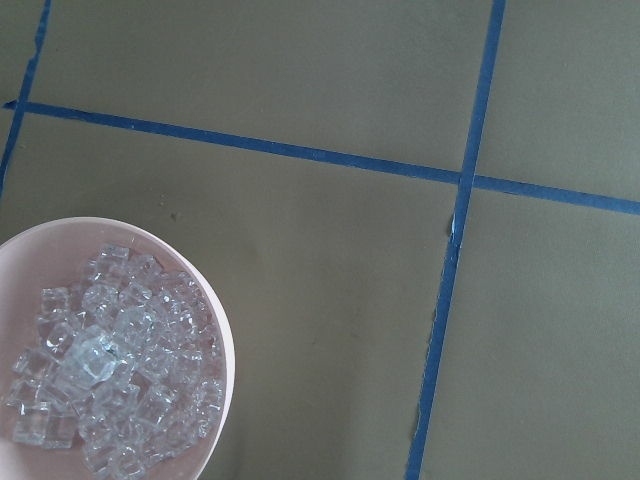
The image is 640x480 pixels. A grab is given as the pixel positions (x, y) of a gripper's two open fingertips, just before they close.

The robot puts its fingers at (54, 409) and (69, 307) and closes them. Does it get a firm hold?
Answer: No

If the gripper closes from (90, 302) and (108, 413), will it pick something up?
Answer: Yes

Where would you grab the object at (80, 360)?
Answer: [[94, 401], [97, 318]]

